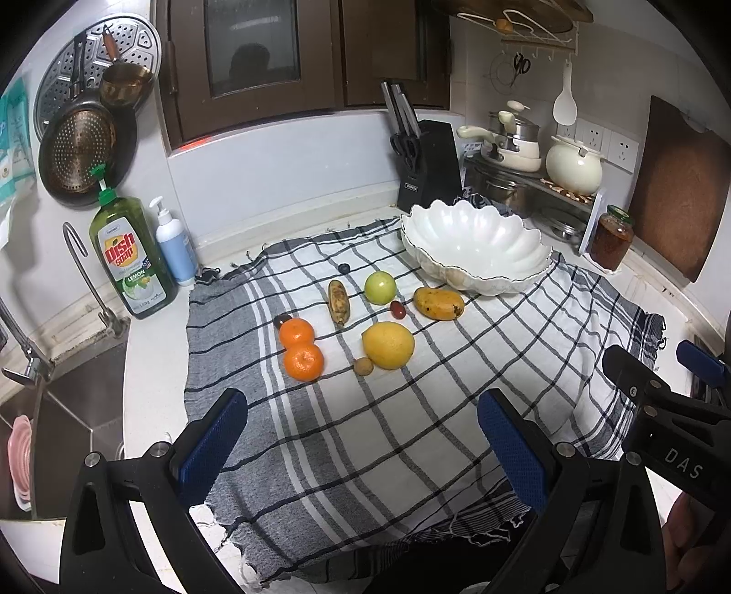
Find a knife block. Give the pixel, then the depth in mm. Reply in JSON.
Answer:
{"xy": [427, 165], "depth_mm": 553}

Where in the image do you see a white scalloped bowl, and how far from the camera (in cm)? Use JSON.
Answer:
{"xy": [475, 249], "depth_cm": 53.1}

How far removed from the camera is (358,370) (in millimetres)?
326

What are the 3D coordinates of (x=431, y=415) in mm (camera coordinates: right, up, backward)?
(77, -116, -290)

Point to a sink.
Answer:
[69,411]

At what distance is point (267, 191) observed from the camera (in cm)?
53.8

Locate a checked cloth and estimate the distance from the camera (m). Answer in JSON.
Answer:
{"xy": [411, 411], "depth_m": 0.295}

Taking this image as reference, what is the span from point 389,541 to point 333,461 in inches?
4.07

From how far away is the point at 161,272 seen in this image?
414 mm

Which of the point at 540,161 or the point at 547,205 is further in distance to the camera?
the point at 547,205

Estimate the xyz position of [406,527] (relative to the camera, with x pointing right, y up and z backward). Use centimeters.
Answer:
(4.3, -21.0, -21.0)

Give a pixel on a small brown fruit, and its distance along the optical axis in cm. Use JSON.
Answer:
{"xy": [363, 366], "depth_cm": 32.5}

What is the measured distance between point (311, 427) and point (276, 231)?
1.474 feet

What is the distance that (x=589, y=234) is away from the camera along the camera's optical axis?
0.468 m

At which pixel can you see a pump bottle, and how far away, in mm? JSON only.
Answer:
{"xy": [174, 247], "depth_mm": 424}

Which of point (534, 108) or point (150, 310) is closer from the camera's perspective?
point (150, 310)

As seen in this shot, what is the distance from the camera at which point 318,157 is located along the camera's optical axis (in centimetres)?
54.7

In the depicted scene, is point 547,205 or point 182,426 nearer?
point 182,426

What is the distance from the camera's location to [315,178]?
57.5 centimetres

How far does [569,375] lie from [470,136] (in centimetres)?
51.3

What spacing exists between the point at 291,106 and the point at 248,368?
1.696 feet

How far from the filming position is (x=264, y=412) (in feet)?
0.975

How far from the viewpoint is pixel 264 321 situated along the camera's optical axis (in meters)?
0.406
